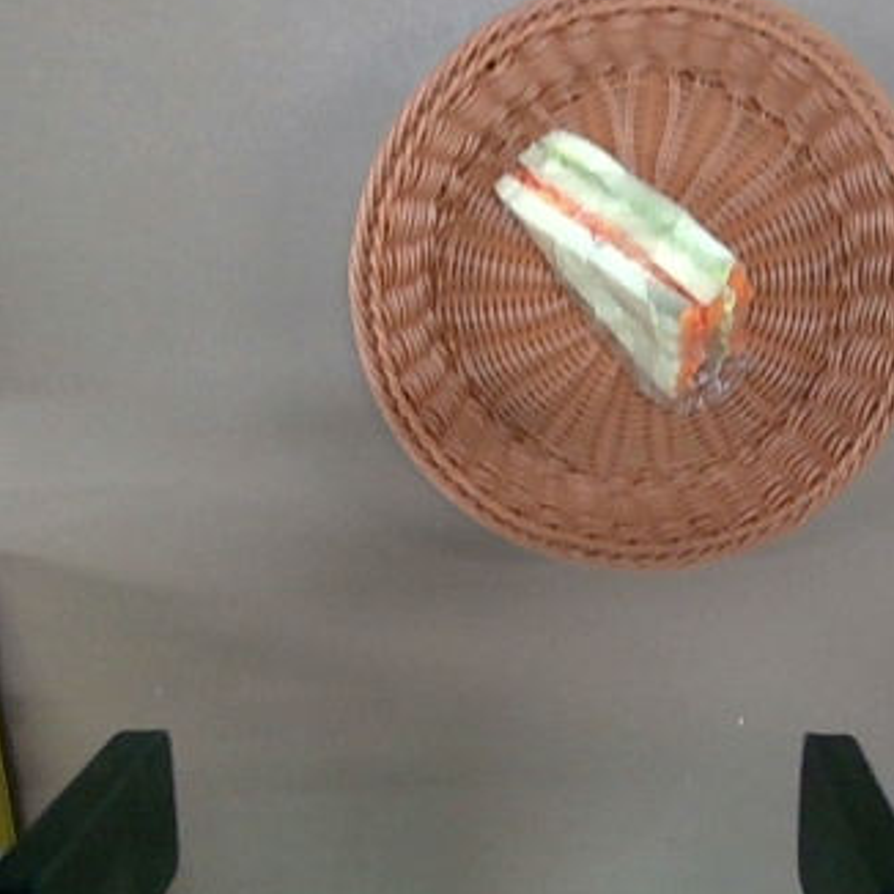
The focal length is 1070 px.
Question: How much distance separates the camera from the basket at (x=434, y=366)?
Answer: 56.4 cm

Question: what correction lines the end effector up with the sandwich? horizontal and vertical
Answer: right 3.4 cm, up 6.6 cm

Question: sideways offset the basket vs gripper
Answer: left 6.0 cm

